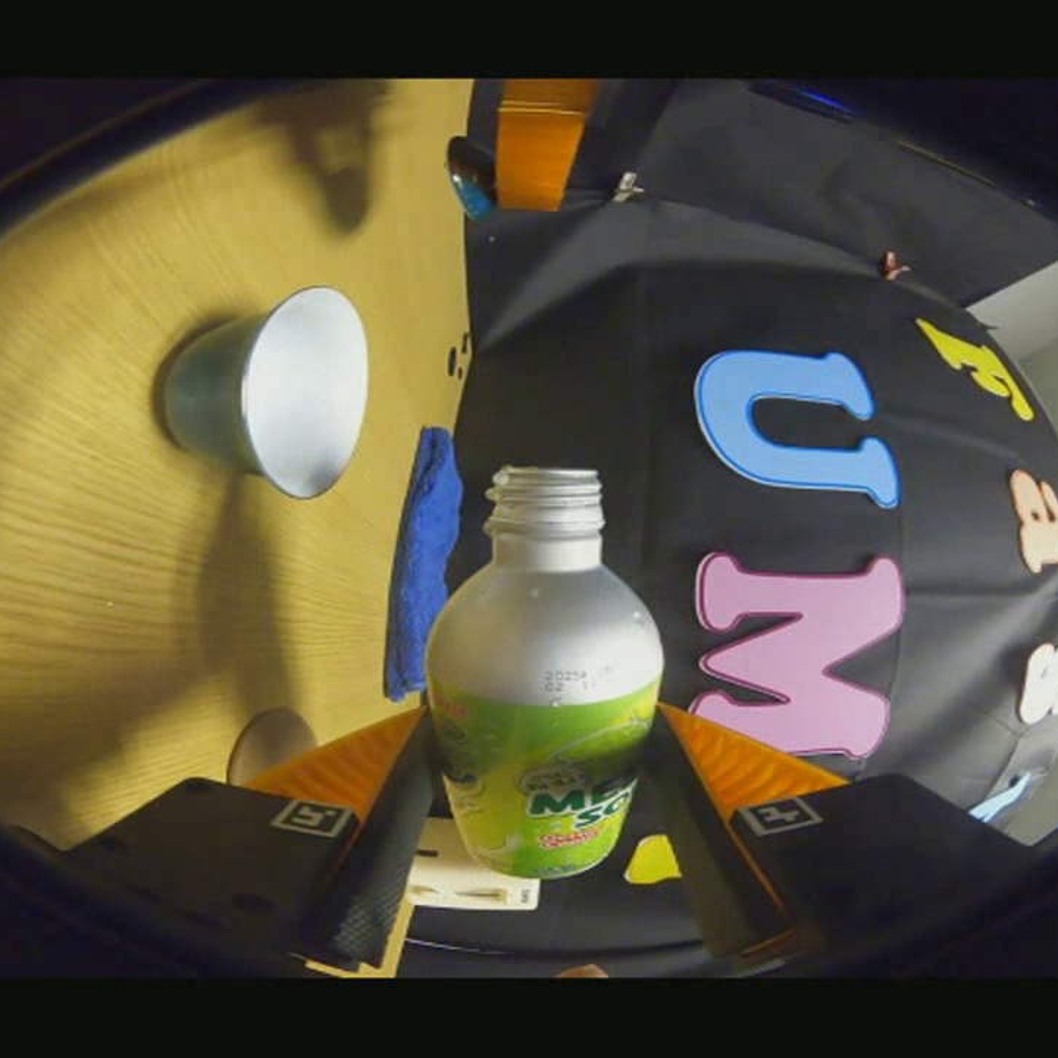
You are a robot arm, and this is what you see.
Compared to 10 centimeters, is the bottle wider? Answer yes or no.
no

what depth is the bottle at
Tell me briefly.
10.6 centimeters or so.

